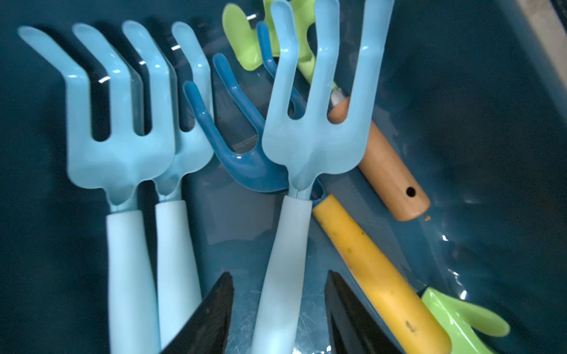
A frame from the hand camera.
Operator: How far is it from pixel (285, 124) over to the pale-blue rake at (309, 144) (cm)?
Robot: The 3D distance between pixel (285, 124) and the pale-blue rake at (309, 144) comes to 2.0 cm.
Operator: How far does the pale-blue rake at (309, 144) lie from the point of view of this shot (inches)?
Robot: The pale-blue rake at (309, 144) is at a depth of 4.7 in.
